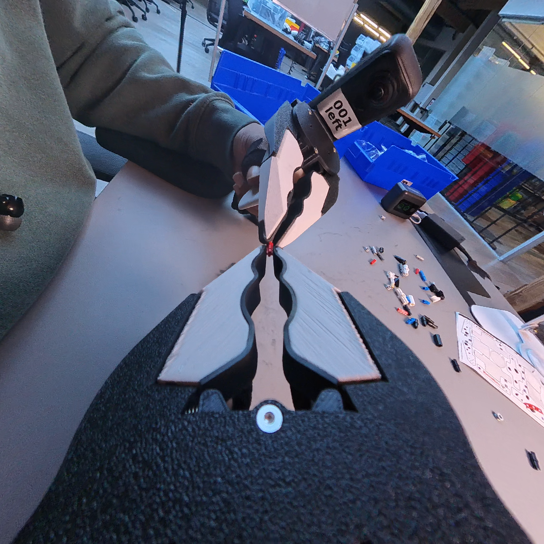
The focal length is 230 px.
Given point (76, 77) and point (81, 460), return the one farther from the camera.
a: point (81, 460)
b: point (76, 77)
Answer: b
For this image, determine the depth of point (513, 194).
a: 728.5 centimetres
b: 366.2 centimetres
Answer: b
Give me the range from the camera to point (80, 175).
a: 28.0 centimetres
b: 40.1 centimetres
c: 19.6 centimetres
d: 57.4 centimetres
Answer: c
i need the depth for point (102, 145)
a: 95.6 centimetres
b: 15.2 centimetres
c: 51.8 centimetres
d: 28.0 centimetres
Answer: d
